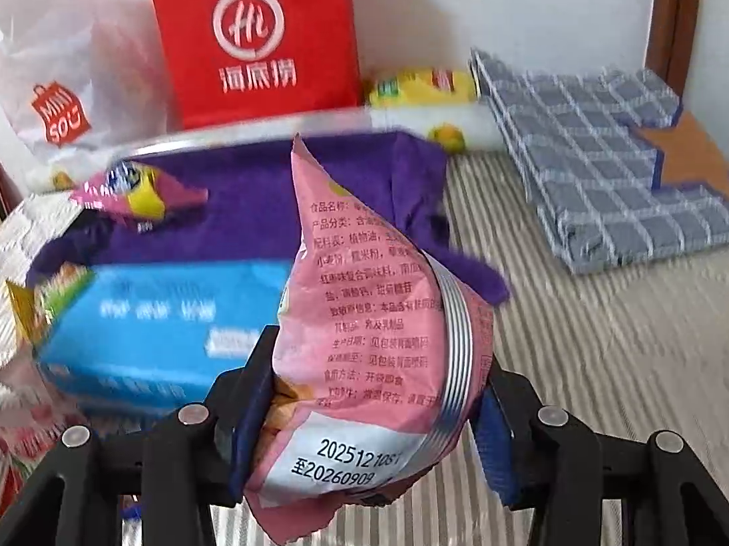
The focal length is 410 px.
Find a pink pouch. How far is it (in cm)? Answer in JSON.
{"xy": [381, 355], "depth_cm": 8.5}
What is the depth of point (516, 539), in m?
0.144
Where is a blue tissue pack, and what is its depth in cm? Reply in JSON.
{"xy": [148, 337], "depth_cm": 18.4}
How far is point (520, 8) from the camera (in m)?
0.472
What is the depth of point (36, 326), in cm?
19.0
